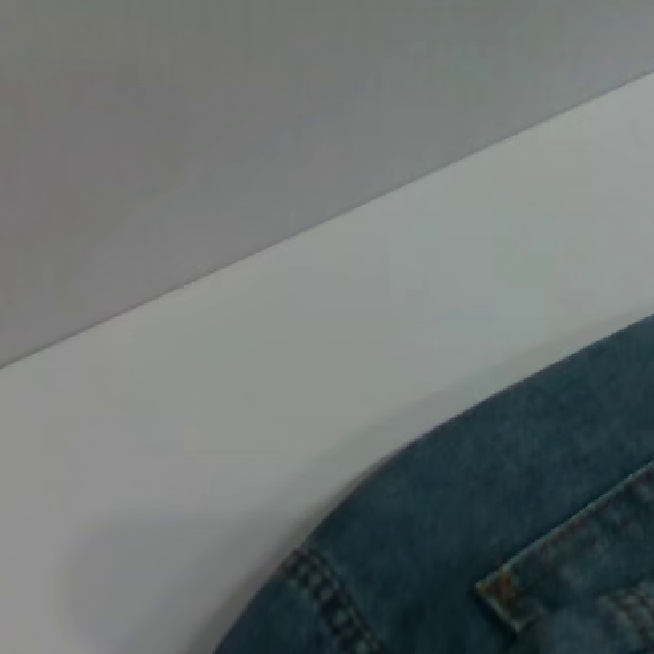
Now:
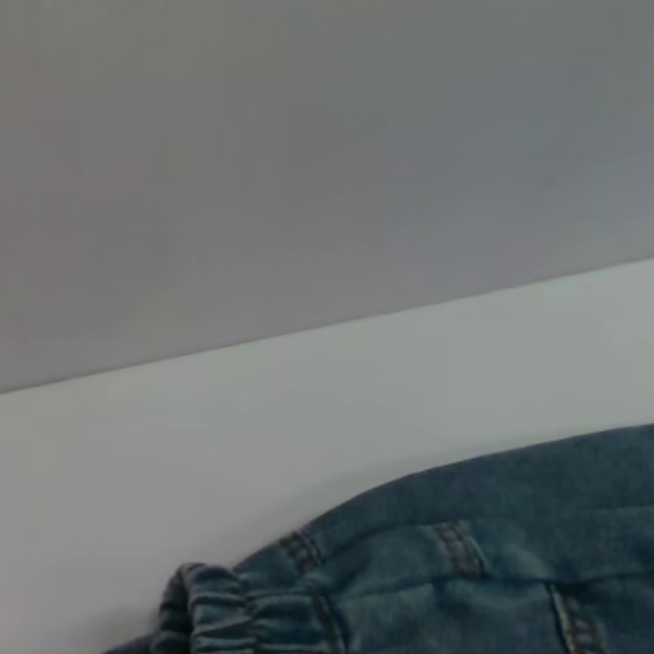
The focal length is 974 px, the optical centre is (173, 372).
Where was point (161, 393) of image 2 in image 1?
[97, 368]
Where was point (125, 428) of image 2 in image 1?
[64, 419]
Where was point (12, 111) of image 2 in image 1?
out of view
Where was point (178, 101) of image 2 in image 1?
[23, 46]
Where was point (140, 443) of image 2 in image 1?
[83, 434]
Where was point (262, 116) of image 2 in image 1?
[133, 38]
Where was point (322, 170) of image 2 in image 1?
[224, 83]
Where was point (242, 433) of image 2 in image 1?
[196, 398]
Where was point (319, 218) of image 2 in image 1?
[234, 136]
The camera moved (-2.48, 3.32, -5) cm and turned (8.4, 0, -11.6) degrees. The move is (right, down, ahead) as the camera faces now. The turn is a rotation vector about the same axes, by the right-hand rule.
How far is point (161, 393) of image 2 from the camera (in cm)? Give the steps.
Same point in image 1: (97, 368)
Lens distortion: small
With the camera's turn undone = (97, 368) rotated by (-8.4, 0, 11.6) degrees = (84, 495)
Shift in y = 495 - 393 = 102 px
Pixels from centre = 495 - 372 = 123 px
Depth = (focal length * move down - pixels from centre * move ahead) / shift = (974 * 3.32 - 123 * (-5)) / 102 = (3233.68 - (-615)) / 102 = 3848.68 / 102 = 37.7 cm
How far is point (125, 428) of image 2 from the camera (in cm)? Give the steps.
Same point in image 1: (64, 419)
Lens distortion: small
With the camera's turn undone = (64, 419) rotated by (-8.4, 0, 11.6) degrees = (40, 540)
Shift in y = 540 - 428 = 112 px
Pixels from centre = 540 - 372 = 168 px
Depth = (focal length * move down - pixels from centre * move ahead) / shift = (974 * 3.32 - 168 * (-5)) / 112 = (3233.68 - (-840)) / 112 = 4073.68 / 112 = 36.4 cm
